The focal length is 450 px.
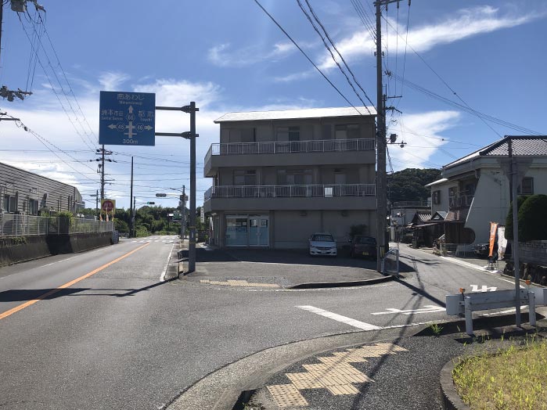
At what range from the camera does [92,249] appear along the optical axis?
35550 millimetres

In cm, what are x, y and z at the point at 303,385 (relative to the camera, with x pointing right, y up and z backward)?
(33, -197, -494)

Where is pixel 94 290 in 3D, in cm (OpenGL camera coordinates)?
(-493, -236, -1242)

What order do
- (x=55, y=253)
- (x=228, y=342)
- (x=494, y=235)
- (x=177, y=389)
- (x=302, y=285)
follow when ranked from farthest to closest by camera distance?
(x=55, y=253) > (x=494, y=235) > (x=302, y=285) > (x=228, y=342) > (x=177, y=389)

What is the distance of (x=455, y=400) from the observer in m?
4.09

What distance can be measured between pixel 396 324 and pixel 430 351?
245 cm

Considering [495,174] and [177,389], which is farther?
[495,174]

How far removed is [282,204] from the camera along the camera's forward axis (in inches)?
1288

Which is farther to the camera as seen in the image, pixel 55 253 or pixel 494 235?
pixel 55 253

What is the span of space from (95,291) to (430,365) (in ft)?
31.1

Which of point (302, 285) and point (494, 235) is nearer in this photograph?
point (302, 285)

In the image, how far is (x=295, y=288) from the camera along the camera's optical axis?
47.2ft

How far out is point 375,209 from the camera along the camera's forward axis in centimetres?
3257

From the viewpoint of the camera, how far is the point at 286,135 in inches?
1363

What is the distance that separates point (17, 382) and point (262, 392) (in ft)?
9.05

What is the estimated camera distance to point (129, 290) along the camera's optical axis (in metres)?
12.7

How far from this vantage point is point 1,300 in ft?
34.2

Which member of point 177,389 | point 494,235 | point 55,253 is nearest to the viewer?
point 177,389

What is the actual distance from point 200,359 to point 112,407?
5.99 feet

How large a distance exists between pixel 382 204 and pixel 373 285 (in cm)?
503

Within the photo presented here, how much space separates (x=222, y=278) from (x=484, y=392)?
12.5m

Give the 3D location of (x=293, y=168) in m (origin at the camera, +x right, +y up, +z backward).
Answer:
(1.48, 2.75, -34.16)

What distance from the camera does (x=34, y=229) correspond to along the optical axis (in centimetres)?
2493
